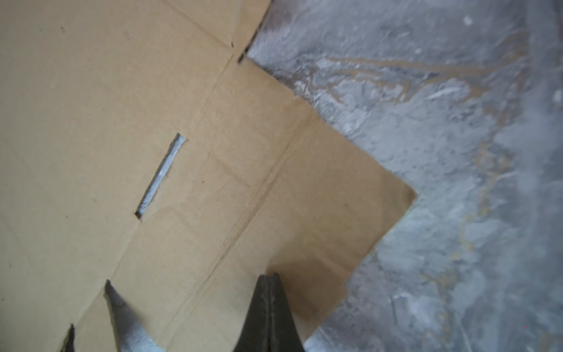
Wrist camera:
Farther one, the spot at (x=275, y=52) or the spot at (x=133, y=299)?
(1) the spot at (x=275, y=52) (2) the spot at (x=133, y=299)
(2) the spot at (x=133, y=299)

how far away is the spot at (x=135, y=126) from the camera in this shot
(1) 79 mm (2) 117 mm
(2) 117 mm

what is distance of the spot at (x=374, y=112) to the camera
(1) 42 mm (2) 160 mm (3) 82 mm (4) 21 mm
(3) 82 mm

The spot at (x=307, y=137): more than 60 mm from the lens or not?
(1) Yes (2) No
(1) Yes

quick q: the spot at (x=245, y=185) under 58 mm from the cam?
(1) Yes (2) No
(2) No

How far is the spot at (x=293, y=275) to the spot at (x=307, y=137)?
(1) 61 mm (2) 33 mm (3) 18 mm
(1) 61 mm

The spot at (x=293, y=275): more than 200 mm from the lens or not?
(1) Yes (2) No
(2) No

